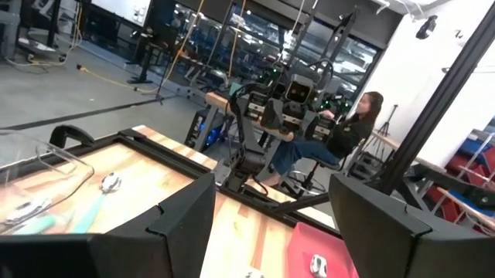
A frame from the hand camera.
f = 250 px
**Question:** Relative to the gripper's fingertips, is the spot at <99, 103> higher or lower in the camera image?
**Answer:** Higher

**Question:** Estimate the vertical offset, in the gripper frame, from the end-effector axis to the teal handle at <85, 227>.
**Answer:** Down: 22.3 centimetres

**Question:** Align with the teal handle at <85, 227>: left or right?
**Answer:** Left

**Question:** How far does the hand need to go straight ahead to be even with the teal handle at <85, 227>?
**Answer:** 24.6 centimetres

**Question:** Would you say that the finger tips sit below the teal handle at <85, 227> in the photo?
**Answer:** No

